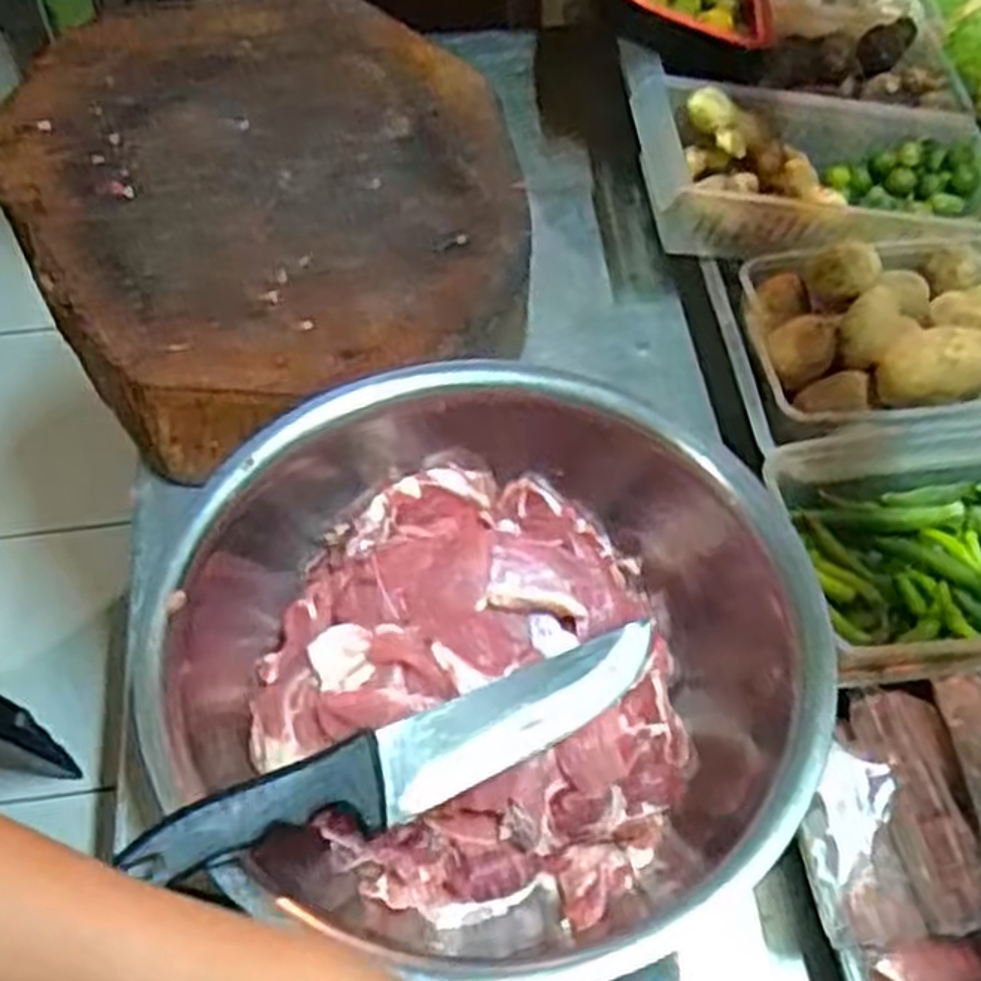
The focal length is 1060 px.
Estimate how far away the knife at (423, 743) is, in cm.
56.5
